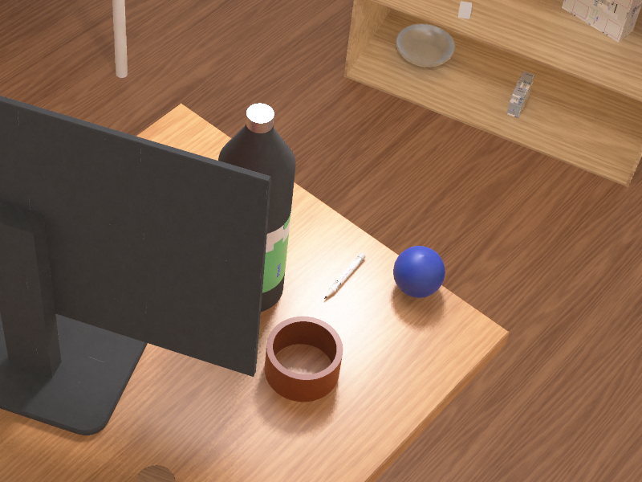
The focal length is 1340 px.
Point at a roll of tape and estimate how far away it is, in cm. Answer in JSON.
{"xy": [306, 336], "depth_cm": 163.8}
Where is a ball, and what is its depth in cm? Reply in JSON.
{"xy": [419, 271], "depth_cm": 166.2}
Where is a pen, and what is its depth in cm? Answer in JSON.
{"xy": [345, 274], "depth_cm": 171.4}
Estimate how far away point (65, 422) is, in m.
1.544
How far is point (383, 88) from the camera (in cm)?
323.9
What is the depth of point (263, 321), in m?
1.667
